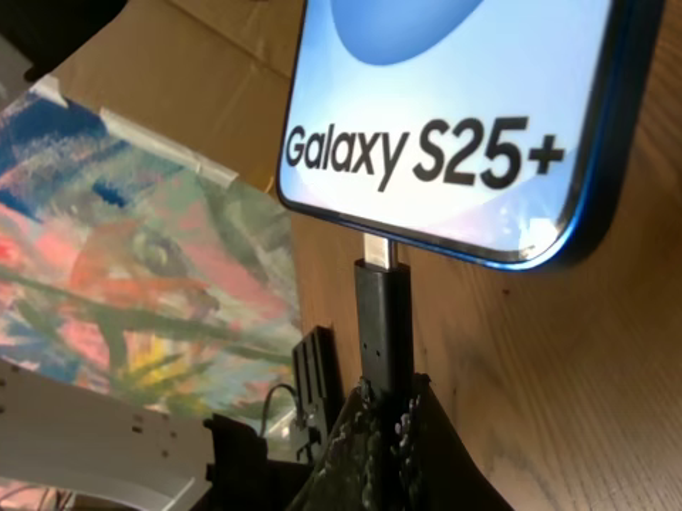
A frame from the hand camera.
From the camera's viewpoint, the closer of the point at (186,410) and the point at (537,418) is the point at (537,418).
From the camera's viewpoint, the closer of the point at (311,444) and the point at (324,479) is the point at (324,479).
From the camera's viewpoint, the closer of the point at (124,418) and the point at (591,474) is the point at (591,474).
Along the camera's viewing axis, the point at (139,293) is 41.1 in out.
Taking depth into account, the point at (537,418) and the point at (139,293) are 36.2 in apart.
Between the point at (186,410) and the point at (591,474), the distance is 50.1 in.
